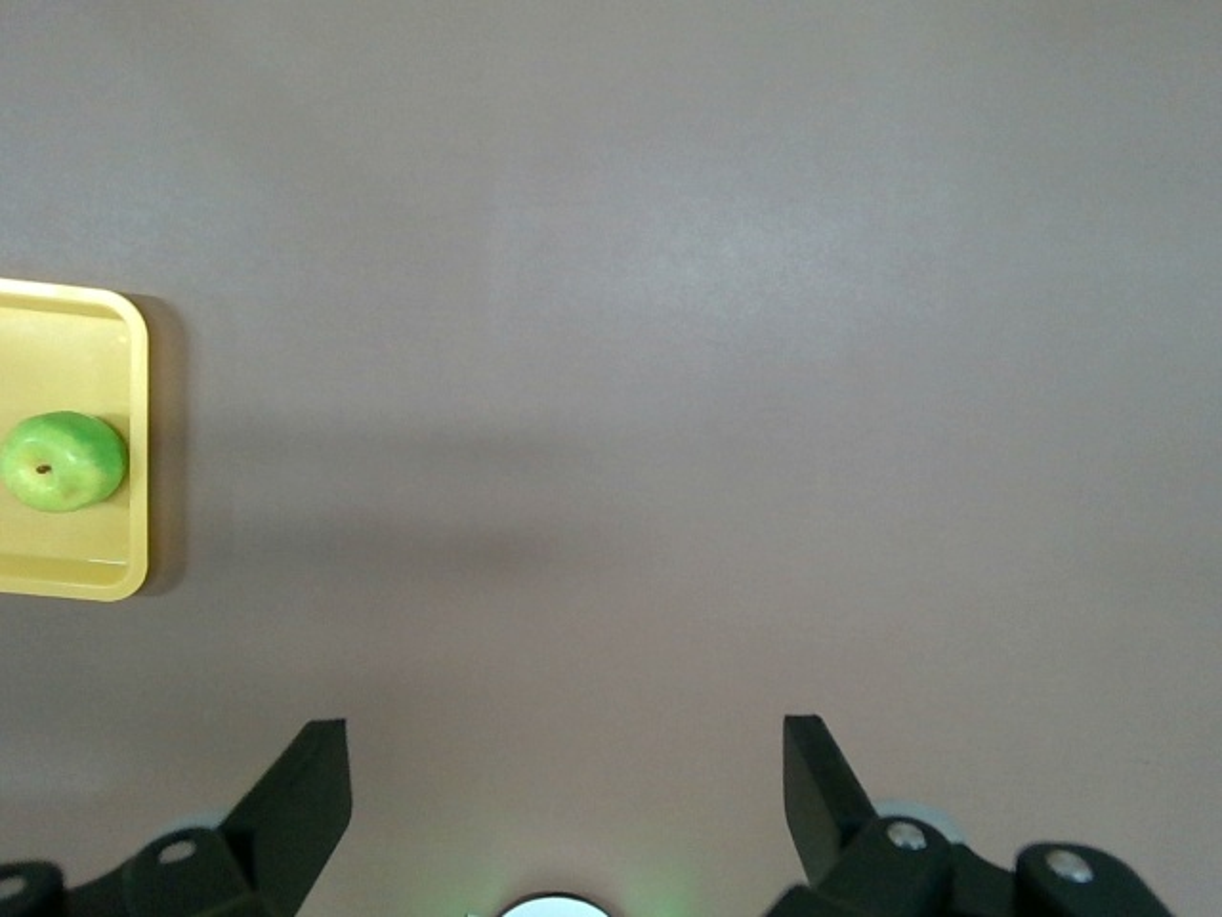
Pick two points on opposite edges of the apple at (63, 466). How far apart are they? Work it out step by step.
Real span ≈ 8.0 cm
Edges: (63, 411), (63, 511)
Span in pixels = 511 − 411 = 100 px
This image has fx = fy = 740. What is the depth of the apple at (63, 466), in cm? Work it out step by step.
Depth = focal length × real span / span in pixels = 740 × 8.0 / 100 = 59.2 cm
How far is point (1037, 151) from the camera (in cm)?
60.2
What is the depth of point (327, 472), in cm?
64.6
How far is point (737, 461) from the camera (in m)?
0.646
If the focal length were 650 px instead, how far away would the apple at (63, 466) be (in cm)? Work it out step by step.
Depth = focal length × real span / span in pixels = 650 × 8.0 / 100 = 52.0 cm
